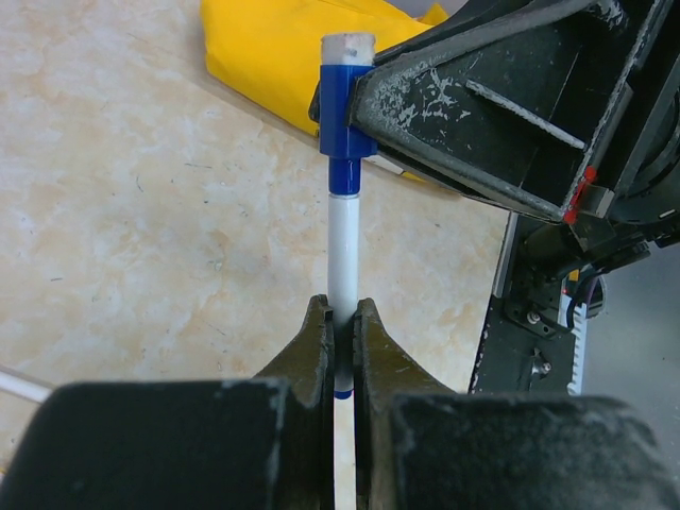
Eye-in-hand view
[request] Which has the larger depth value, the surface at [561, 133] or the surface at [164, 72]?
[reply] The surface at [164, 72]
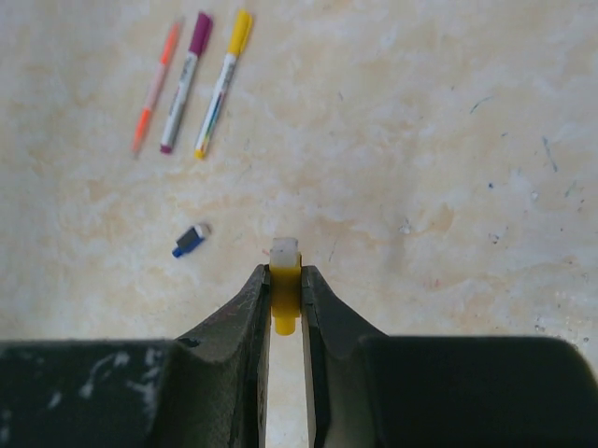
[request] Which has the larger depth value, the surface at [361, 51] or the surface at [58, 33]?
[reply] The surface at [58, 33]
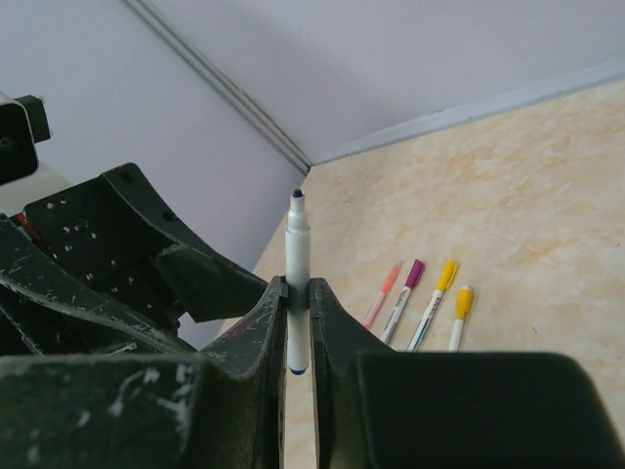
[request] Which has the larger depth value, the surface at [305, 266] or the surface at [502, 149]?
[reply] The surface at [502, 149]
